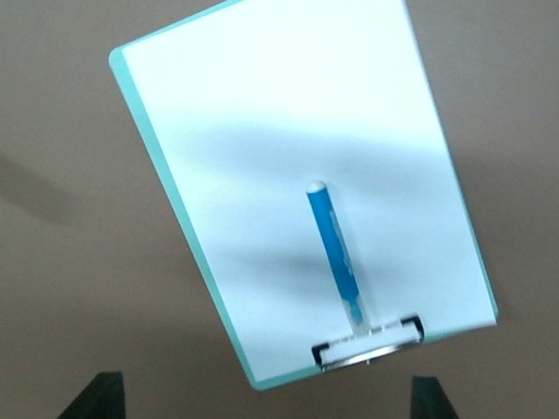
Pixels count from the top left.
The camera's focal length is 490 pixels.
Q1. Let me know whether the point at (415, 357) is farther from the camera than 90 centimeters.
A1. nope

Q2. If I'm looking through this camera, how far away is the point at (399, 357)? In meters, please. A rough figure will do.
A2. I'd say 0.41 meters.

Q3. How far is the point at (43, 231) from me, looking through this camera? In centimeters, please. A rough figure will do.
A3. I'd say 43 centimeters.

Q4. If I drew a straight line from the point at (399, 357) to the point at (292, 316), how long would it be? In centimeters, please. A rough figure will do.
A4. Estimated: 10 centimeters.

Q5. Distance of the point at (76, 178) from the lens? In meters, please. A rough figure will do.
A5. Depth: 0.41 meters.

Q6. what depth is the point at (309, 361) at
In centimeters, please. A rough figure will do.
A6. 42 centimeters, roughly.

